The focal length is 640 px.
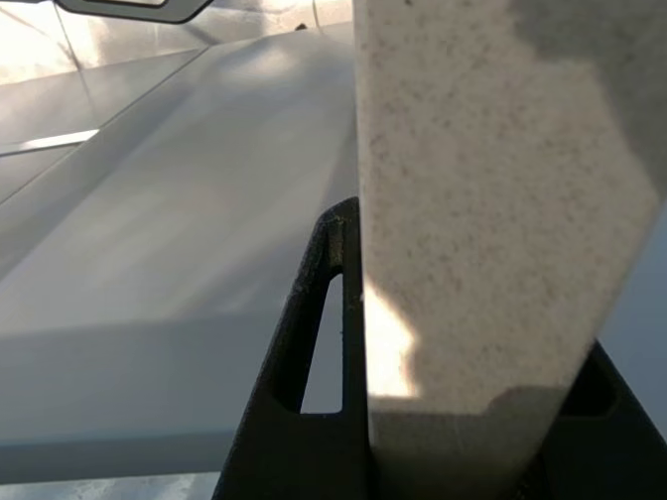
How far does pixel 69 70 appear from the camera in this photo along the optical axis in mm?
836

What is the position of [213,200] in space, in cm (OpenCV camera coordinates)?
(-7.0, -2.9, 38.3)

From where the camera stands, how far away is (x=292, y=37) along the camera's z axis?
30.82 inches

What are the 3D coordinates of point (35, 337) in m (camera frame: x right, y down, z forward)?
(-0.130, 0.038, 0.287)

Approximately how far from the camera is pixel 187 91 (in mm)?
634

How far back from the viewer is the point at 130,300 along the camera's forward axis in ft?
0.98

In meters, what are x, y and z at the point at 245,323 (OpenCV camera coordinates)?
(-0.036, 0.030, 0.266)

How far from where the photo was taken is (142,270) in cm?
32.2

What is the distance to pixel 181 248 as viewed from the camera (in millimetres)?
334

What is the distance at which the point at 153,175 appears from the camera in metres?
0.44

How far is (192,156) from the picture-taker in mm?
460

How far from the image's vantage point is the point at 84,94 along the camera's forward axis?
0.70m
